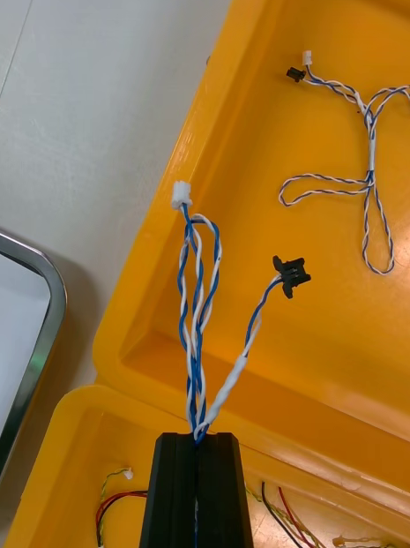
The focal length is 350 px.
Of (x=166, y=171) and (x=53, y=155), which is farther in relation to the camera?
(x=53, y=155)

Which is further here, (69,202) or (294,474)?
(69,202)

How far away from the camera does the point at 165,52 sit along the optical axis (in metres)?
0.238

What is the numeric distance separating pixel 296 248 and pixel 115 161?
0.144 m

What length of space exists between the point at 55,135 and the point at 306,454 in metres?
0.270

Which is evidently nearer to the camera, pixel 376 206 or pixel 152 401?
pixel 152 401

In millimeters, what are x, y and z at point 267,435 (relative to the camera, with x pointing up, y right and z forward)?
(-93, 36, 201)

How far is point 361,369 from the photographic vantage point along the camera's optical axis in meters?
0.259

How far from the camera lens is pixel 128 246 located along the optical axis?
259 millimetres

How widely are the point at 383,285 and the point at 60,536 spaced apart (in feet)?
1.088

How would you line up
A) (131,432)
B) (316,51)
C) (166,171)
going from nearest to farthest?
(166,171), (316,51), (131,432)

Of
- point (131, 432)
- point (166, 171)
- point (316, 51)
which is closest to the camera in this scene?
point (166, 171)

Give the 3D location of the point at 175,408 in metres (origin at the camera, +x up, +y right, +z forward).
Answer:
(-0.078, -0.017, 0.201)

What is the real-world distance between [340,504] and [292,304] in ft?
0.412

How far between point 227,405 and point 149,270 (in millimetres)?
93

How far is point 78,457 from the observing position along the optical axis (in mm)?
270

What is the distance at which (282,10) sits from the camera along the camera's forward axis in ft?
0.755

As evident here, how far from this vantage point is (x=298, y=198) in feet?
0.802

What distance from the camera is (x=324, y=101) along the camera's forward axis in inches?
9.28

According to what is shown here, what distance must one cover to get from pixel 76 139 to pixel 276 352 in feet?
0.702

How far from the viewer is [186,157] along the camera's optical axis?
183 millimetres

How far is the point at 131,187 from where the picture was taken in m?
0.252

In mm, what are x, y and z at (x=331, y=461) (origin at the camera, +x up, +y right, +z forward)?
(-109, 74, 201)
